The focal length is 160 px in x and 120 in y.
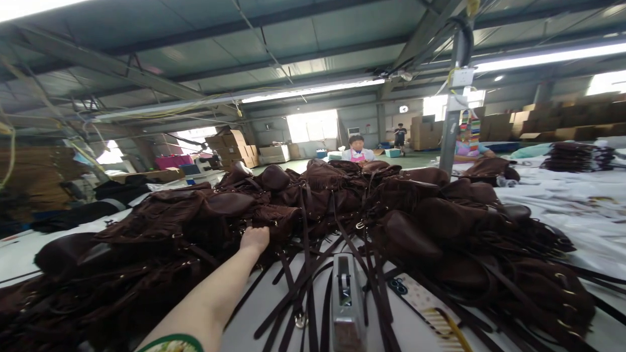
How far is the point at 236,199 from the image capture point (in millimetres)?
682

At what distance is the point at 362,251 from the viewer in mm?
587

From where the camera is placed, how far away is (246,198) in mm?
706

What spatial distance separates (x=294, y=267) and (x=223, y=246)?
0.885ft

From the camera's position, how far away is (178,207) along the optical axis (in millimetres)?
567

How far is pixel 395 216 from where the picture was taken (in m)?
0.514

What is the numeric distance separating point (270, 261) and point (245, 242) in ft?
0.693

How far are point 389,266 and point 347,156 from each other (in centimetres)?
162.6

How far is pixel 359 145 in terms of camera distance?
1.815 m

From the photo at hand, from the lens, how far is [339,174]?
82.7cm

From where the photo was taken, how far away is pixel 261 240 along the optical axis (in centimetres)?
49.4

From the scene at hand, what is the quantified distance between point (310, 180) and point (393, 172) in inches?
19.86

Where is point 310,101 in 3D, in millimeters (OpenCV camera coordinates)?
(-74, -3482, 5512)

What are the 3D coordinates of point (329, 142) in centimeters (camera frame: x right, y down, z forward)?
(72.3, -191.9, 678.0)

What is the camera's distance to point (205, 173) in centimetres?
265.7

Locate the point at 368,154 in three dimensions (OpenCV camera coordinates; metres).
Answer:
(0.750, -0.380, 2.038)
